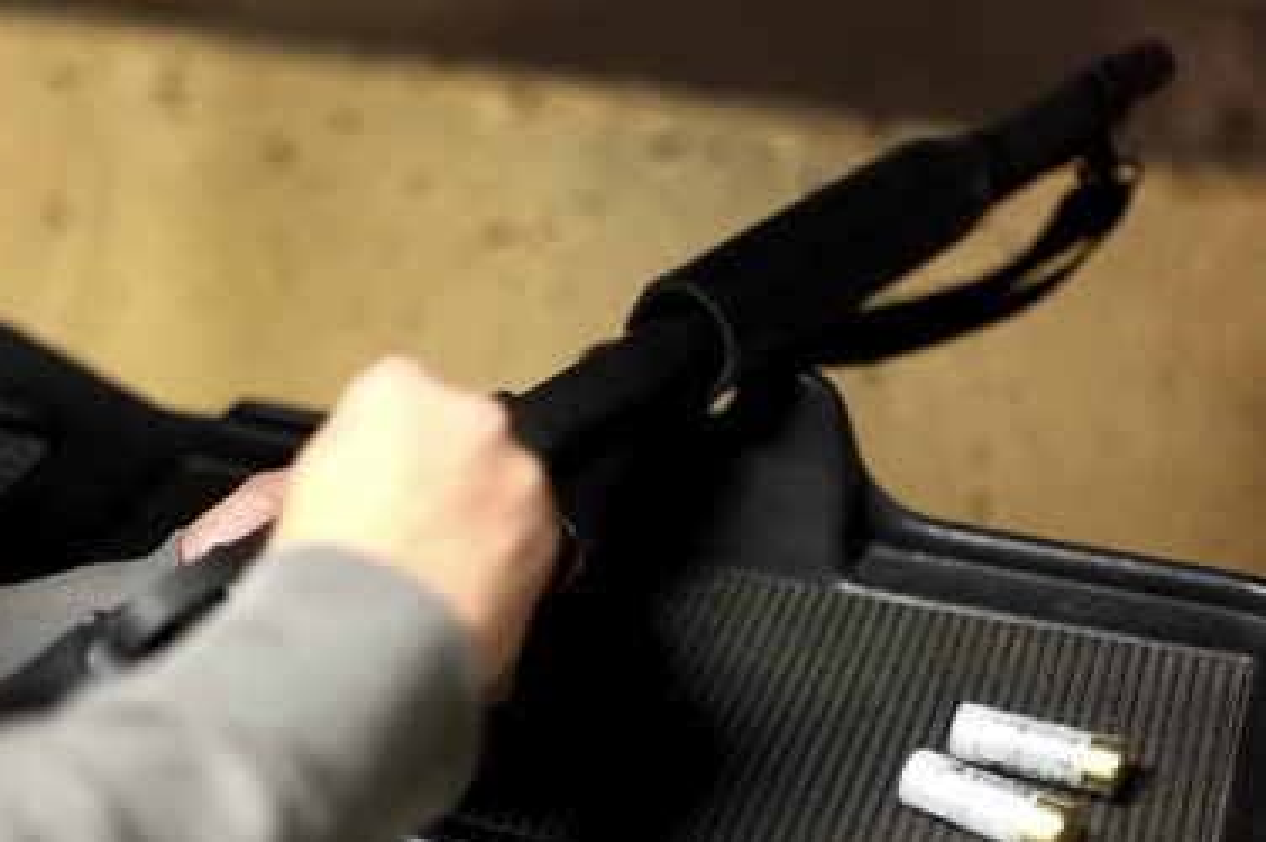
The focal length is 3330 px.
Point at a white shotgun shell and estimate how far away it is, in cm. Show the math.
Position in the image: (991, 806)
Edge pixels: (900, 772), (1079, 840)
Apparent size = √((1079 − 900)² + (840 − 772)²) = 191 px
Actual size ≈ 6.2 cm
Depth = focal length × actual size ÷ apparent size = 3330 × 6.2 ÷ 191 = 108.1 cm
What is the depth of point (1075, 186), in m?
1.361
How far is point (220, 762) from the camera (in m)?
0.834
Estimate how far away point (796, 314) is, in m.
1.155
